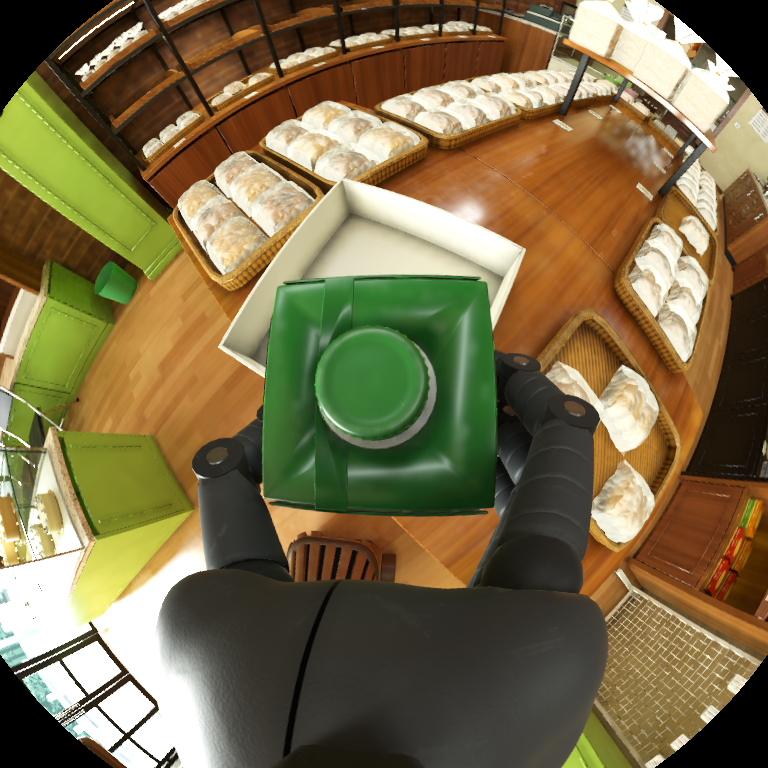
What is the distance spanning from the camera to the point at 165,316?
135.4cm

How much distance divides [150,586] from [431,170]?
102.39 inches

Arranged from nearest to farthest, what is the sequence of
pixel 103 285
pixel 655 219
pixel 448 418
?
1. pixel 448 418
2. pixel 655 219
3. pixel 103 285

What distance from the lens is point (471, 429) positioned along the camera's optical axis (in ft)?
0.236

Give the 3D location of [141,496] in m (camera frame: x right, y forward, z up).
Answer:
(-1.119, 0.893, -0.519)

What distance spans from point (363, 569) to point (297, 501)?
95.8 cm

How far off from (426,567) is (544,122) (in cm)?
182.1

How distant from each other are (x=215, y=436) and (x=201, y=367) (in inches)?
14.78

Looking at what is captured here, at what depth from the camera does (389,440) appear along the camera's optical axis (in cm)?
7.2

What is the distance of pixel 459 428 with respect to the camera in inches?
2.85

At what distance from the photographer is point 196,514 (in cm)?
116.5

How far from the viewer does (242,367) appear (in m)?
1.264

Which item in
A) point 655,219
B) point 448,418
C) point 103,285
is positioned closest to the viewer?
point 448,418

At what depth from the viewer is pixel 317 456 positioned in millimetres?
73

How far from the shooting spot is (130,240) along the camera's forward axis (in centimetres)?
105.9

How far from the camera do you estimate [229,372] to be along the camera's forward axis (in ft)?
4.149

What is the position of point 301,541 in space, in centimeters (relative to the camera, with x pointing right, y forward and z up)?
(-29.1, 86.4, -55.5)

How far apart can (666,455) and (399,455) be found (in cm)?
69.7

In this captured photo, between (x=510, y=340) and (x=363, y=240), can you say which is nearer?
(x=510, y=340)

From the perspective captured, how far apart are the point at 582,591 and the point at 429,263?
2.366 feet

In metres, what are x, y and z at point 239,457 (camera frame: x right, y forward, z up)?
(-0.049, 0.085, -0.025)

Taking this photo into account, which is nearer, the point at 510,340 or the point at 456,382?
the point at 456,382

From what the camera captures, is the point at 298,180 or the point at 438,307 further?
the point at 298,180
